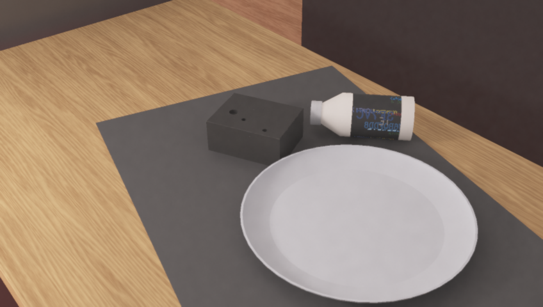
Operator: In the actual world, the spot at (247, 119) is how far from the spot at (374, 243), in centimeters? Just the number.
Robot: 22.1
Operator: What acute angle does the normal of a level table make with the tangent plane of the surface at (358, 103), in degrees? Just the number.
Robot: 63
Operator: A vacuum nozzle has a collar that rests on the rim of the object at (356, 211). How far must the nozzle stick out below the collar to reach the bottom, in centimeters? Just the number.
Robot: 1.4
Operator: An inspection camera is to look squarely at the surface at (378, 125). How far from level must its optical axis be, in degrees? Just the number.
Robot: 10
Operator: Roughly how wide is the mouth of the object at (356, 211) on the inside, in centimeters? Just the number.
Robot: 23.6
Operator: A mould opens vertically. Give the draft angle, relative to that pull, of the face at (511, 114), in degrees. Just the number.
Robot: 0
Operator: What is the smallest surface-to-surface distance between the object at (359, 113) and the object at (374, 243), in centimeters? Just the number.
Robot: 2.6
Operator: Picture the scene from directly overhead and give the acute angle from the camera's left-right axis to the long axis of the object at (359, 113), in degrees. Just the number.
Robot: 7
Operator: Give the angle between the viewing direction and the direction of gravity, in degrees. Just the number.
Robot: 54
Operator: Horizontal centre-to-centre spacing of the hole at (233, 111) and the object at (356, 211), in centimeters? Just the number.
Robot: 20.7
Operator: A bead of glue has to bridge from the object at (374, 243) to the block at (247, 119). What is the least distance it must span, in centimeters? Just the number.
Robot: 0.6
